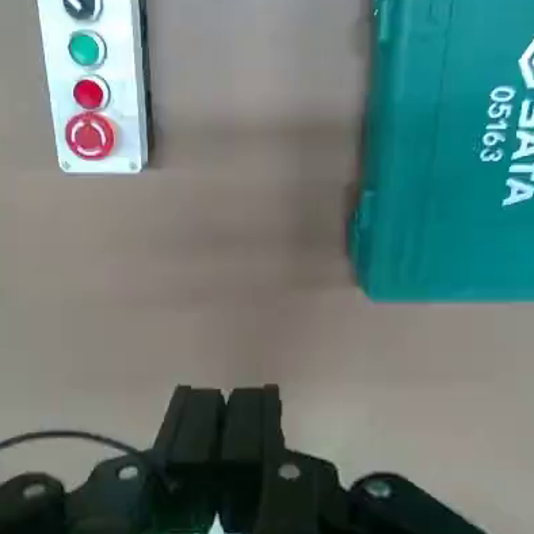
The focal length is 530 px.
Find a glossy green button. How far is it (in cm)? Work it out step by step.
Location: (86, 45)
Endpoints: (69, 48), (105, 48)
Size in the image = 105 - 69 = 36 px
Real size ≈ 2.7 cm
Distance = focal length * real size / size in the image = 530 * 2.7 / 36 = 39.8 cm
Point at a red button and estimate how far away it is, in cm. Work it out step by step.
Location: (88, 130)
Endpoints: (65, 136), (114, 136)
Size in the image = 114 - 65 = 49 px
Real size ≈ 3.8 cm
Distance = focal length * real size / size in the image = 530 * 3.8 / 49 = 41.1 cm
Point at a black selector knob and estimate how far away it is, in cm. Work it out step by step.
Location: (83, 2)
Endpoints: (63, 0), (100, 0)
Size in the image = 100 - 63 = 37 px
Real size ≈ 2.7 cm
Distance = focal length * real size / size in the image = 530 * 2.7 / 37 = 38.7 cm
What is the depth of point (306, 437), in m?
0.666
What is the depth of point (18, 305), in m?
0.581
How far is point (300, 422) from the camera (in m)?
0.655
